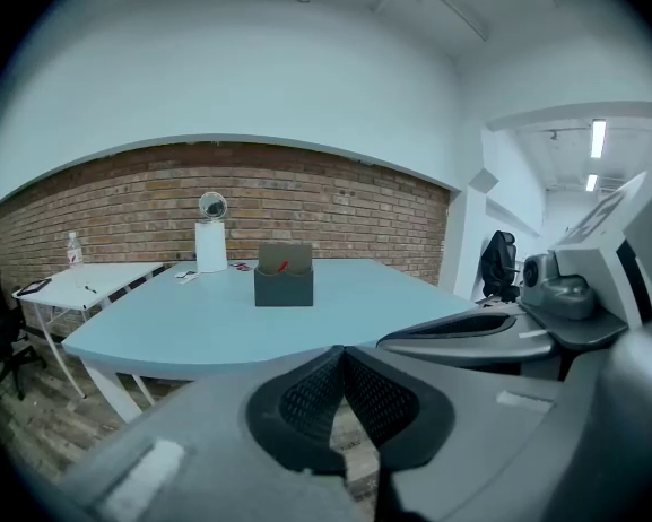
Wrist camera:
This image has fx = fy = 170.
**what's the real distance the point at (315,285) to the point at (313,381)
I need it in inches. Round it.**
21 in

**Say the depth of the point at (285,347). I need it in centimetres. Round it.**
28 cm

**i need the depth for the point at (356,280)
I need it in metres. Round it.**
0.68 m

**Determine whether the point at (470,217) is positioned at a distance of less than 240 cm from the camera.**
Yes

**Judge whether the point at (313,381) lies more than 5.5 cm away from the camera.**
Yes

